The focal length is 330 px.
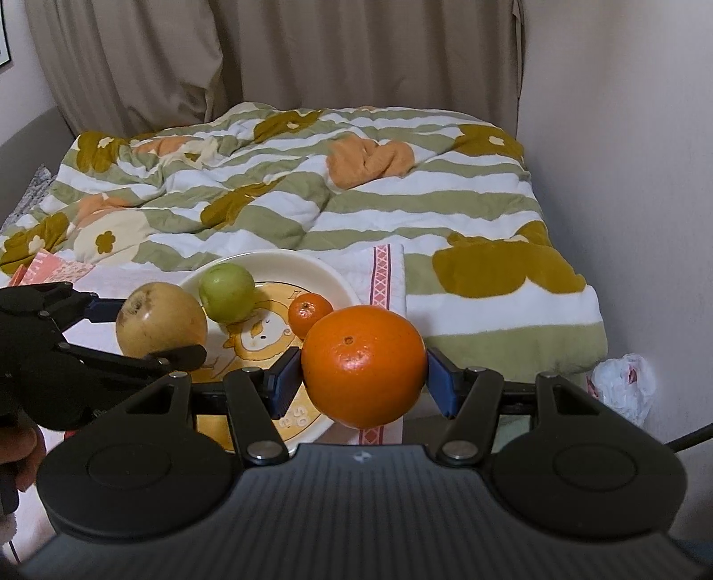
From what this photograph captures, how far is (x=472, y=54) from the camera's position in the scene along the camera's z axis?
1021mm

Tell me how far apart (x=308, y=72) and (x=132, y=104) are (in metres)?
0.807

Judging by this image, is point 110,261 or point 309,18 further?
point 309,18

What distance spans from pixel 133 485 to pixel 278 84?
4.708ft

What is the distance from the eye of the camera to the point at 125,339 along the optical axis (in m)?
0.184

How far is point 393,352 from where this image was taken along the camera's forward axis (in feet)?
0.391

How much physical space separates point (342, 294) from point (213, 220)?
563 millimetres

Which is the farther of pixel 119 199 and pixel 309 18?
pixel 309 18

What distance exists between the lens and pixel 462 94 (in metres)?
1.165

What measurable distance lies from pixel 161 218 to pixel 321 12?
92.7cm

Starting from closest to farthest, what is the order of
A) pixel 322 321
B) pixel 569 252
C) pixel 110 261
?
pixel 322 321
pixel 110 261
pixel 569 252

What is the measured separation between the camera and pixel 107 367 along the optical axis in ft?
0.434

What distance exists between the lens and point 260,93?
47.19 inches

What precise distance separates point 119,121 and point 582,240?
74.80 inches

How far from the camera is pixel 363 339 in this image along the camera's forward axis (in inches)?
4.77

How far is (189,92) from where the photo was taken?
110.5cm

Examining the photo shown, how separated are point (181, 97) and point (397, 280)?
135.9cm

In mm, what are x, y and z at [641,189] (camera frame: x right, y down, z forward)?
(539, -162, 453)

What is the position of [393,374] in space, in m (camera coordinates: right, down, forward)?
(0.012, 0.036, 0.116)

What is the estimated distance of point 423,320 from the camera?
43.3 centimetres

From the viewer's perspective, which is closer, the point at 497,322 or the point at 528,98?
the point at 497,322

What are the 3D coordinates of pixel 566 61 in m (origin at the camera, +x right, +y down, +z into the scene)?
(0.547, -0.564, 0.622)

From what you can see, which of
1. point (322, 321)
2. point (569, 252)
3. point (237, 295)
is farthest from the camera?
point (569, 252)
